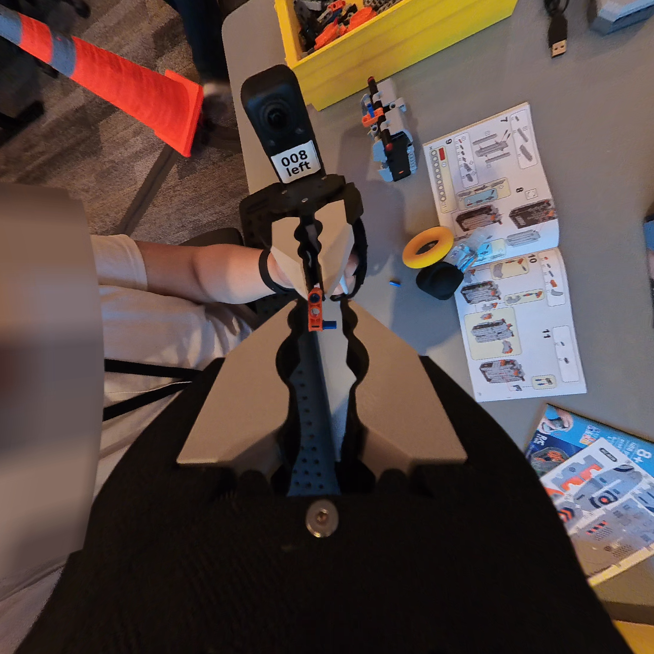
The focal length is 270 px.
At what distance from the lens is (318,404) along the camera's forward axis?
1.464ft

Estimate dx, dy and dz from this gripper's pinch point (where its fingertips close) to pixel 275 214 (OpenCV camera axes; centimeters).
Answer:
(-4.5, -8.7, 9.1)

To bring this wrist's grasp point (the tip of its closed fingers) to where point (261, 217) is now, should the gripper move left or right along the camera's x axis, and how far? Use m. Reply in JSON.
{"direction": "left", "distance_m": 0.106}

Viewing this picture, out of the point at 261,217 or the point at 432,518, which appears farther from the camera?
the point at 261,217

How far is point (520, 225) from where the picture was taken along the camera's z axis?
33.9cm

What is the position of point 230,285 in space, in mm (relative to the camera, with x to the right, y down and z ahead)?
(-150, -65, 425)

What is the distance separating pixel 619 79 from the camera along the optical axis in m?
0.31

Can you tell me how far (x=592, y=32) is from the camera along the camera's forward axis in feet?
1.03

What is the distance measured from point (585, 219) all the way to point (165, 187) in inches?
67.40

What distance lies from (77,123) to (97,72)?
93.4cm

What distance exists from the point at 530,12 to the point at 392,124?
0.24 m

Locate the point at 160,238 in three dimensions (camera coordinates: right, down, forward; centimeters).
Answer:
(-89.2, -47.3, 147.3)

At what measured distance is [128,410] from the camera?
0.33 meters

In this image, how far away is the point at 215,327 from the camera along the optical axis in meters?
0.47

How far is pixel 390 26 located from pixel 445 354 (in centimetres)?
40.0

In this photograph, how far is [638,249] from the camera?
314mm

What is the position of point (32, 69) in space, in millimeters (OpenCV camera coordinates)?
(-1844, -1609, 1718)

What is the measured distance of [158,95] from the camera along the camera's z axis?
1.15 metres

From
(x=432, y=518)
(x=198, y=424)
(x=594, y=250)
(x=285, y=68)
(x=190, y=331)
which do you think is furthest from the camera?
(x=190, y=331)

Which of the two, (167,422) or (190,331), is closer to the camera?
(167,422)

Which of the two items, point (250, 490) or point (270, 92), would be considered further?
point (270, 92)

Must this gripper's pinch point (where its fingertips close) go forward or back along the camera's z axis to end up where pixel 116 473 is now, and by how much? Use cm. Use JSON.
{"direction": "back", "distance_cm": 9.2}

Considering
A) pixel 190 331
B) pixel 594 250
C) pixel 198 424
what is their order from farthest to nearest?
pixel 190 331 > pixel 594 250 > pixel 198 424

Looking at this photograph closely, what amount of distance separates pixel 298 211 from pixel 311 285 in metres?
0.10

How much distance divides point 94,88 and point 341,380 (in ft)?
4.76

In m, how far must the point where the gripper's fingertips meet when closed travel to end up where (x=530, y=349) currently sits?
0.34

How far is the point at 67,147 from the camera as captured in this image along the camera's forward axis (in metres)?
1.67
